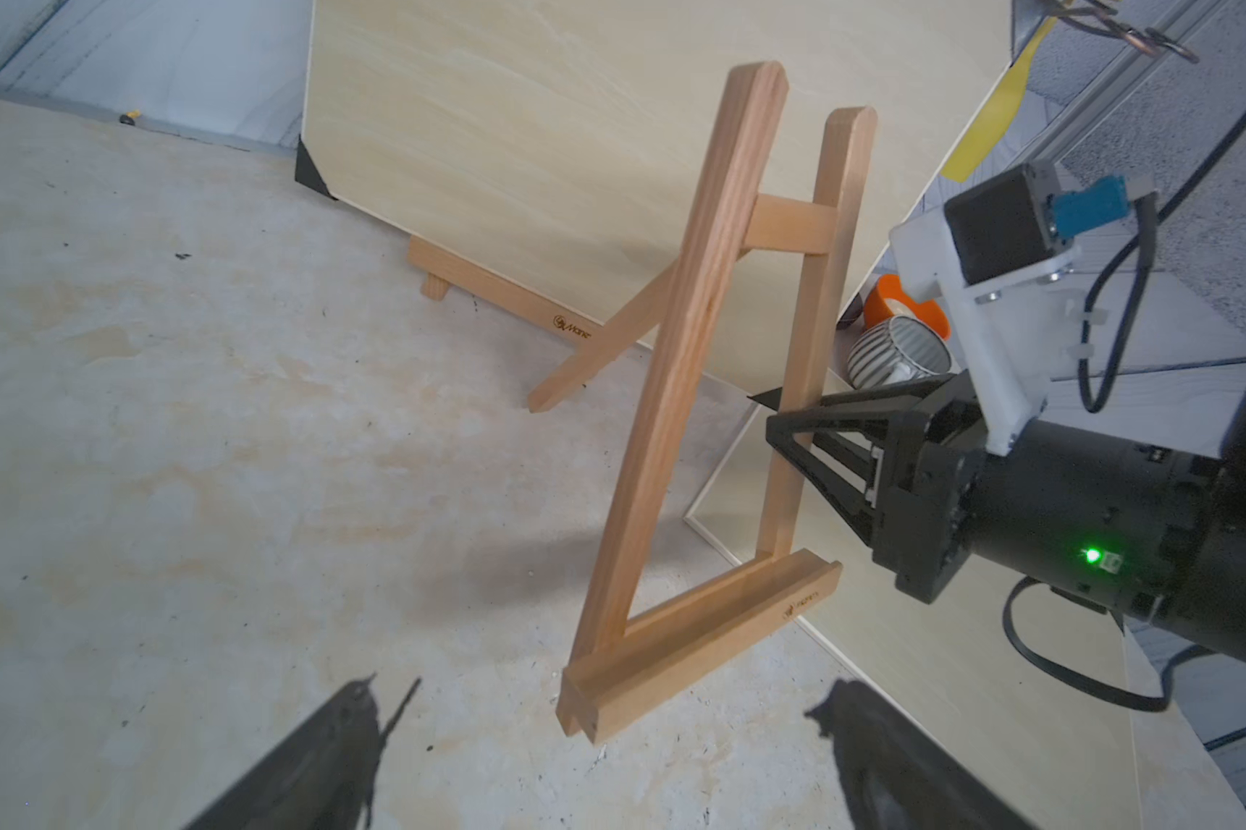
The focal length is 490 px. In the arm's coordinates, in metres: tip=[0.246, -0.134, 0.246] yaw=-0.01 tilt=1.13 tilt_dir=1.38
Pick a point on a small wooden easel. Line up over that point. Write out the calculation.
Small wooden easel: at (635, 659)
Going straight down, the gripper lands at: (446, 762)
Offset right in the picture ≈ 0.063 m
Offset up in the picture ≈ 0.032 m
Picture right, in the arm's axes = (cos(yaw), sin(yaw)) = (cos(-0.01), sin(-0.01)) = (1.000, -0.010)
Picture up, in the arm's axes = (-sin(yaw), cos(yaw)) = (0.010, 1.000)
Move = offset right * picture right + offset up * picture up = 0.063 * (1.000, -0.010) + 0.032 * (0.010, 1.000) = (0.063, 0.031) m
Target = tip + move = (0.246, -0.134) + (0.063, 0.031) = (0.309, -0.103) m
Distance to move = sqrt(0.063^2 + 0.031^2) = 0.070 m
Already lined up (within 0.02 m)? 0.070 >= 0.02, so no
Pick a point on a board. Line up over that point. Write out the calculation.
Board: at (514, 92)
Going straight down, the gripper lands at: (446, 762)
Offset right in the picture ≈ -0.036 m, after correcting for the viewing angle (in raw pixels, the point is right of the landing spot)
Offset up in the picture ≈ 0.356 m
Picture right, in the arm's axes = (cos(yaw), sin(yaw)) = (cos(-0.01), sin(-0.01)) = (1.000, -0.010)
Picture up, in the arm's axes = (-sin(yaw), cos(yaw)) = (0.010, 1.000)
Move = offset right * picture right + offset up * picture up = -0.036 * (1.000, -0.010) + 0.356 * (0.010, 1.000) = (-0.032, 0.356) m
Target = tip + move = (0.246, -0.134) + (-0.032, 0.356) = (0.214, 0.222) m
Distance to move = sqrt((-0.032)^2 + 0.356^2) = 0.357 m
Already lined up (within 0.02 m)? 0.357 >= 0.02, so no
